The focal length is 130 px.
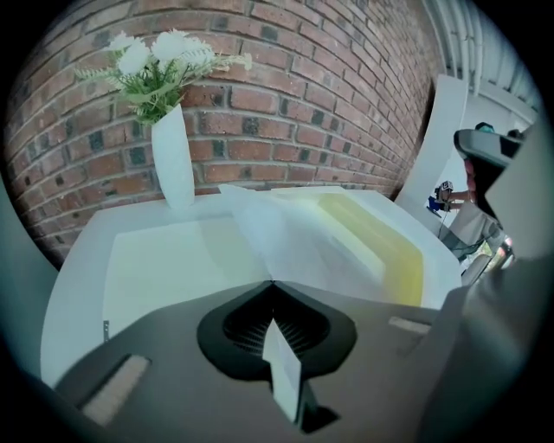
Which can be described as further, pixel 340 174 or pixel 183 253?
pixel 340 174

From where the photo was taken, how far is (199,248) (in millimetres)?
185

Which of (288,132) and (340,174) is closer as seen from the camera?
(288,132)

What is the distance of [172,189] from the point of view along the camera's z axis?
21.8 cm

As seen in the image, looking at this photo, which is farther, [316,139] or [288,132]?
[316,139]

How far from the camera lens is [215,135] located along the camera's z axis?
244mm

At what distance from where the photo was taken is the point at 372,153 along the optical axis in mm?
512

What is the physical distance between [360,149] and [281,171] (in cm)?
38.7

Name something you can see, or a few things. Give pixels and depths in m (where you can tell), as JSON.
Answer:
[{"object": "sheet", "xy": [294, 242]}, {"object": "folder", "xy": [173, 260], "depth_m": 0.159}]

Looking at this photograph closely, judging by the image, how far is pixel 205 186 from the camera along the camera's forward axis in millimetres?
304

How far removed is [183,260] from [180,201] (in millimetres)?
144

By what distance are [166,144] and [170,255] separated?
0.615ft

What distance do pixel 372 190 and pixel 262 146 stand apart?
709 mm

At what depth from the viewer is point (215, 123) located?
0.227 m

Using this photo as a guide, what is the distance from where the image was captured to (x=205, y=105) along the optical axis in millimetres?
196

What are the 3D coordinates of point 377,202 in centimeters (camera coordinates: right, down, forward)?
(49.2, -8.7, 53.5)

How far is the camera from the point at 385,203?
544mm

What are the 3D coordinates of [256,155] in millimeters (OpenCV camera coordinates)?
(-50, -167, 315)
